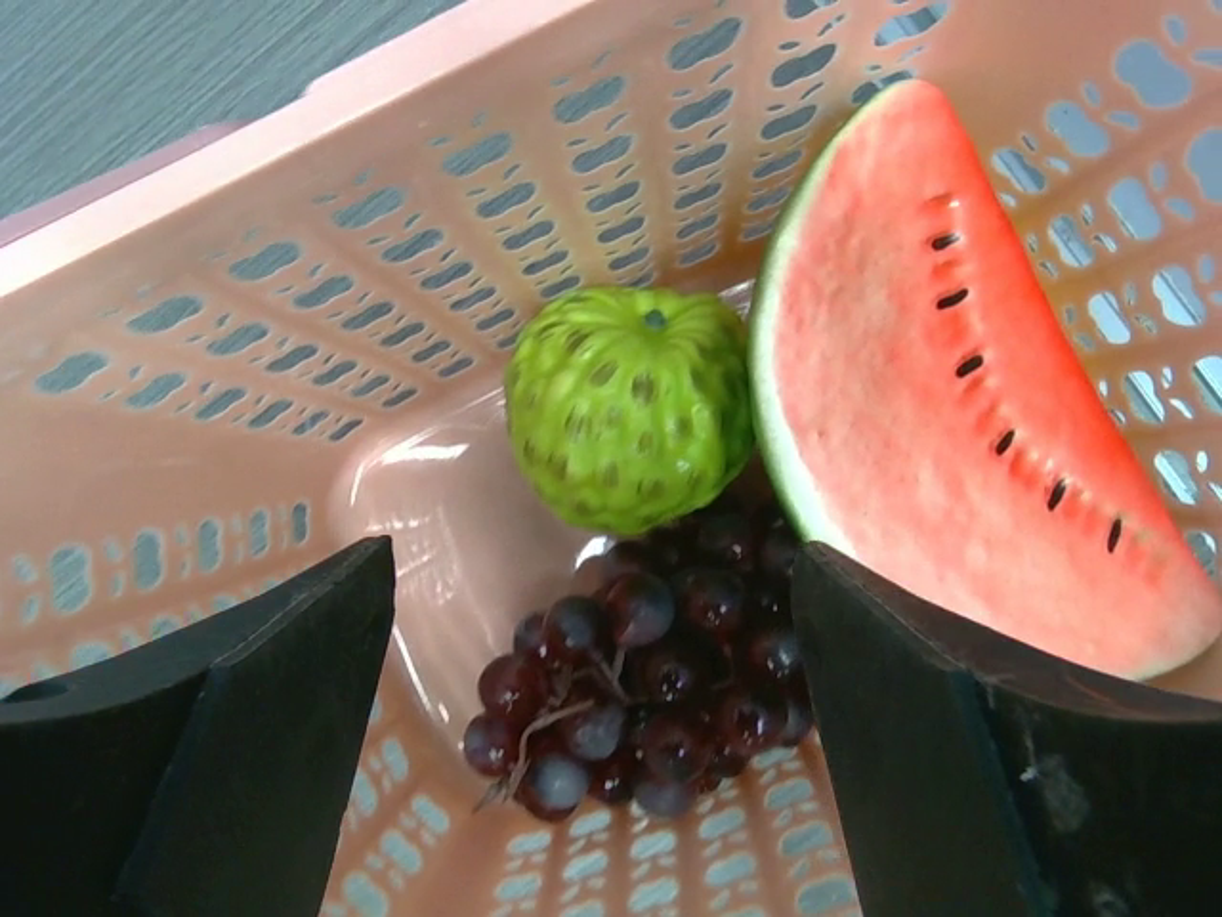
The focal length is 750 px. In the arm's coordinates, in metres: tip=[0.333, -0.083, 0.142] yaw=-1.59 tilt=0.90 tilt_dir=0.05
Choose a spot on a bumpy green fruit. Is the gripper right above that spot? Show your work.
Bumpy green fruit: at (631, 405)
Spot straight below the gripper: (611, 538)
Offset right in the picture ≈ 0.006 m
Offset up in the picture ≈ 0.033 m
Picture right, in the arm's axes = (cos(yaw), sin(yaw)) = (cos(-1.59), sin(-1.59)) = (-0.019, -1.000)
Picture up, in the arm's axes = (-sin(yaw), cos(yaw)) = (1.000, -0.019)
Move = offset right * picture right + offset up * picture up = 0.006 * (-0.019, -1.000) + 0.033 * (1.000, -0.019) = (0.033, -0.007) m
New position = tip + move = (0.333, -0.083) + (0.033, -0.007) = (0.366, -0.090) m
Length of the move = sqrt(0.033^2 + (-0.007)^2) = 0.034 m
Lined up (within 0.02 m)? 0.034 >= 0.02, so no
